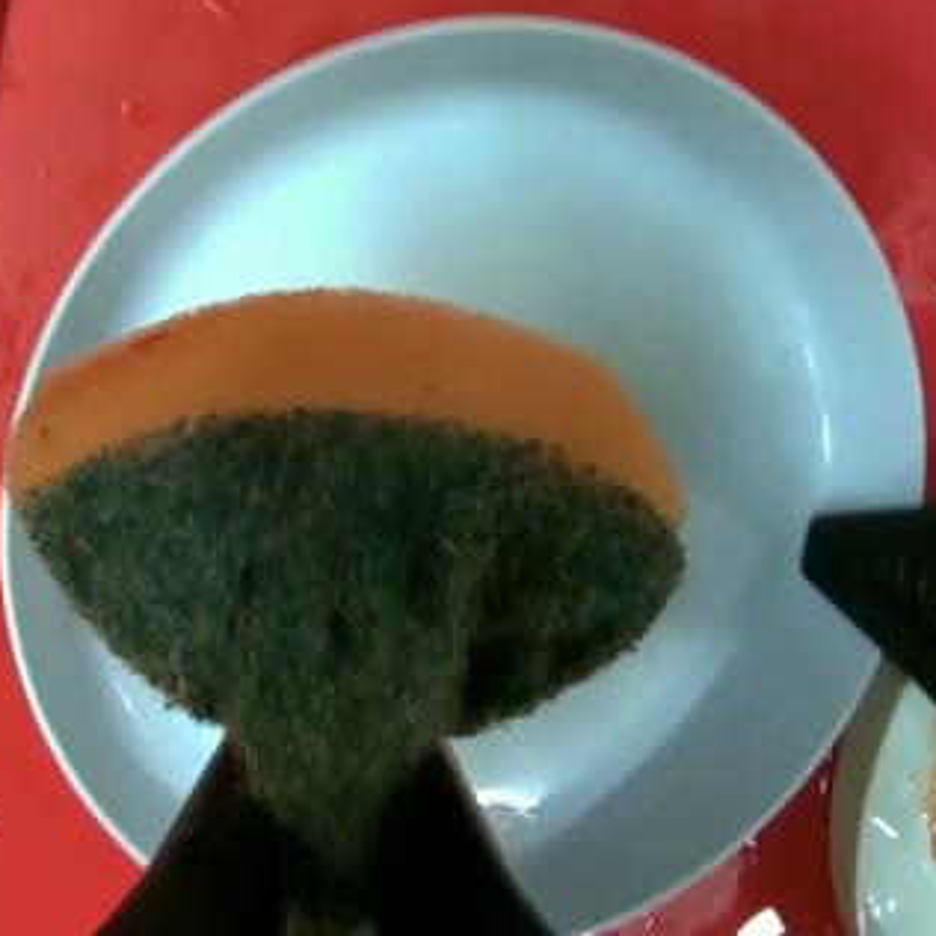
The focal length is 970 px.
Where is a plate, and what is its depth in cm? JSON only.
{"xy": [516, 167], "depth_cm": 19.1}
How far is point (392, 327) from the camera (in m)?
0.086
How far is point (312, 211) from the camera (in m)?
0.186
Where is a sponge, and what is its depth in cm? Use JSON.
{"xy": [351, 496], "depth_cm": 7.6}
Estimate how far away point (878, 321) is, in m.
0.200
